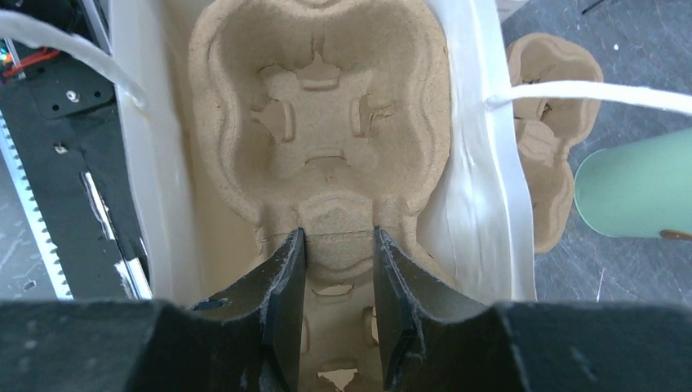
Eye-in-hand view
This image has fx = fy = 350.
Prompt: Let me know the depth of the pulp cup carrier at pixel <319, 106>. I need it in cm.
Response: 16.9

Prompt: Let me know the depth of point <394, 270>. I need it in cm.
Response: 9.8

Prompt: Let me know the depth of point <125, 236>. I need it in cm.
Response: 34.8

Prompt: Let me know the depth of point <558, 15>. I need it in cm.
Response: 43.3

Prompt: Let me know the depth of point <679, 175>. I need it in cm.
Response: 30.0

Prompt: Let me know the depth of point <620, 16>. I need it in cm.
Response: 44.4

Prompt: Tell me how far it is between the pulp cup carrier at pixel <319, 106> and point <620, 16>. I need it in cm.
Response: 49.2

